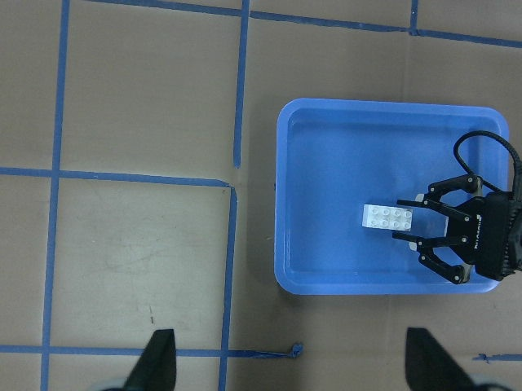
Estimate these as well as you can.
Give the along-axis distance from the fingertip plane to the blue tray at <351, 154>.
40 centimeters.

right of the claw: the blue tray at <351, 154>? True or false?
True.

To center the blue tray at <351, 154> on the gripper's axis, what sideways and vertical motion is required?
11 centimeters to the right, then 7 centimeters up.

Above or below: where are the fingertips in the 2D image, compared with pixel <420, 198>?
Below.

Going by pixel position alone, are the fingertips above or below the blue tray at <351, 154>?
Below.

